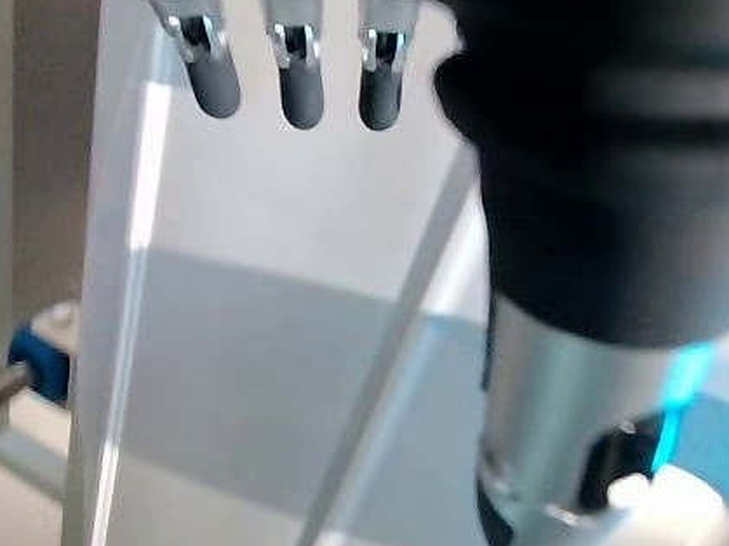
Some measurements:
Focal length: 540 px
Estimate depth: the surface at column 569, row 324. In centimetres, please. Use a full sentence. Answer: From where the picture was taken, the surface at column 569, row 324 is about 6.9 cm away.
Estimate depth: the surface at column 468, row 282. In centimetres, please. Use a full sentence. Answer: The camera sees the surface at column 468, row 282 at a depth of 20.0 cm.
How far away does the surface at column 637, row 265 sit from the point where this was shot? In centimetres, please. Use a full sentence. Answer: The distance between the camera and the surface at column 637, row 265 comes out to 6.1 cm.
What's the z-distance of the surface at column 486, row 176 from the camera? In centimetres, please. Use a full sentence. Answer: The surface at column 486, row 176 appears at a camera distance of 6.9 cm.
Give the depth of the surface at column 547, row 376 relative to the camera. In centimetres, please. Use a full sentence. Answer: The estimated depth of the surface at column 547, row 376 from the camera is 7.5 cm.
